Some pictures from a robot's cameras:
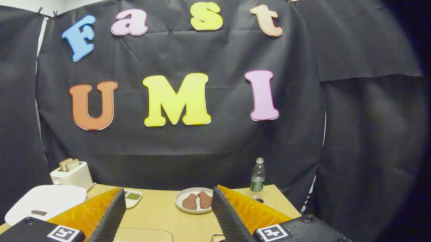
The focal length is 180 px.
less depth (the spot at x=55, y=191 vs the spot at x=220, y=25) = spot at x=55, y=191
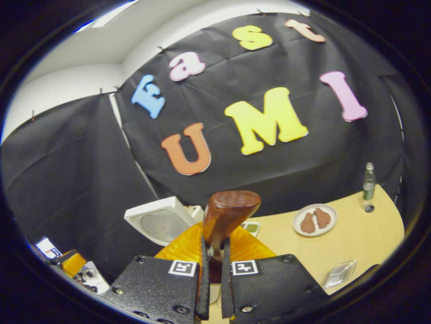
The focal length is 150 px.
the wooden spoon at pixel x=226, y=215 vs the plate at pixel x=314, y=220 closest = wooden spoon
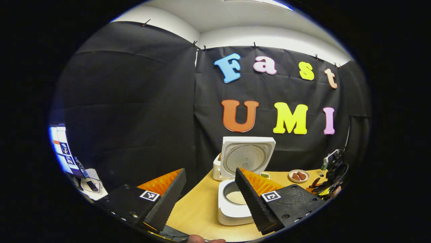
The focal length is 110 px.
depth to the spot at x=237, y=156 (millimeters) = 414
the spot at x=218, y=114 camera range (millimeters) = 899
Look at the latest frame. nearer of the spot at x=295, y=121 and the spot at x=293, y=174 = spot at x=293, y=174
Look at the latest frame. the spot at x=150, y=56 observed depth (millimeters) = 494
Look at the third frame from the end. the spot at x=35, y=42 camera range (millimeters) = 507
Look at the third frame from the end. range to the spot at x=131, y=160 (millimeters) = 865
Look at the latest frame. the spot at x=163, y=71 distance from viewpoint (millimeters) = 615
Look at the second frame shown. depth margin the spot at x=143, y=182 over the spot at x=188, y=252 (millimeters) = 755
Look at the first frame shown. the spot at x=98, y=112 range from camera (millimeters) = 823
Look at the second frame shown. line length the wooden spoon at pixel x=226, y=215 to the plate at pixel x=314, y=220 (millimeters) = 642
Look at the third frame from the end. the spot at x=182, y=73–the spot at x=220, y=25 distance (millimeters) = 457
